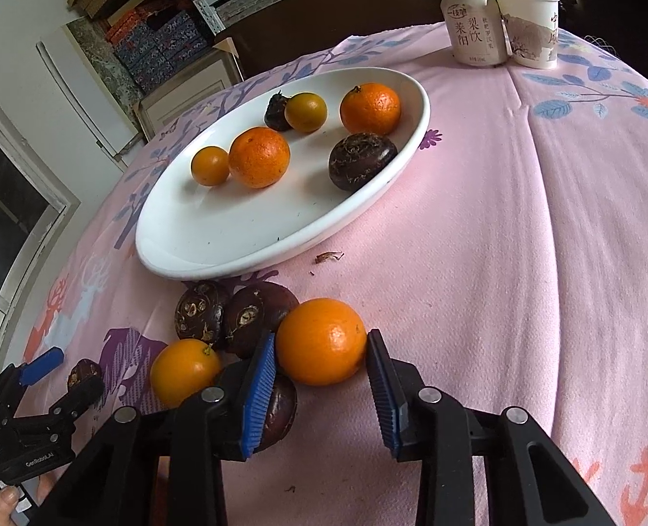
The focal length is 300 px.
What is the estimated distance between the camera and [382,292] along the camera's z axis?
0.141 m

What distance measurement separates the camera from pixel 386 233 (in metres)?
0.161

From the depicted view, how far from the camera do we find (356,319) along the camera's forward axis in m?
0.115

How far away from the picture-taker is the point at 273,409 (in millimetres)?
108

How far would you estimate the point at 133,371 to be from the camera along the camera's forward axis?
17.7cm

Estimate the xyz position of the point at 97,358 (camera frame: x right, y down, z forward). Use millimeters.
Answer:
(-207, 88, 206)

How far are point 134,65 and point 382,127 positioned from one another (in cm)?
161.8

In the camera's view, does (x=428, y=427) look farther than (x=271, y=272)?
No

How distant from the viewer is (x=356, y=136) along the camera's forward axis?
167 mm

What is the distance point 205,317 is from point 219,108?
1.459 ft

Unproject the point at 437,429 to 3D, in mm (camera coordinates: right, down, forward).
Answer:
(28, 40, 61)

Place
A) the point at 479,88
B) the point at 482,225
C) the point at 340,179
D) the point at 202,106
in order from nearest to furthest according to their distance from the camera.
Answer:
the point at 482,225 < the point at 340,179 < the point at 479,88 < the point at 202,106

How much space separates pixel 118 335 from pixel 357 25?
110.4 cm

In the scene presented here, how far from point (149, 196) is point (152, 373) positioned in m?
0.186

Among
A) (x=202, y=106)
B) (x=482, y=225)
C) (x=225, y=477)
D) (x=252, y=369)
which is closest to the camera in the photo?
(x=252, y=369)

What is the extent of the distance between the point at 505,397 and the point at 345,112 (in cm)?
19.4

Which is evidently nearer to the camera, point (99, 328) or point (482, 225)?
point (482, 225)

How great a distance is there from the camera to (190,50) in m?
1.010

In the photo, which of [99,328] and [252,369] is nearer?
[252,369]

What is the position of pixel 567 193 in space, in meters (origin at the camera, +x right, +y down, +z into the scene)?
(0.134, -0.038, 0.121)

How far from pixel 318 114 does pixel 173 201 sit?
158 millimetres

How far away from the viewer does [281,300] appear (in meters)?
0.138

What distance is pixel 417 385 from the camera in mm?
82
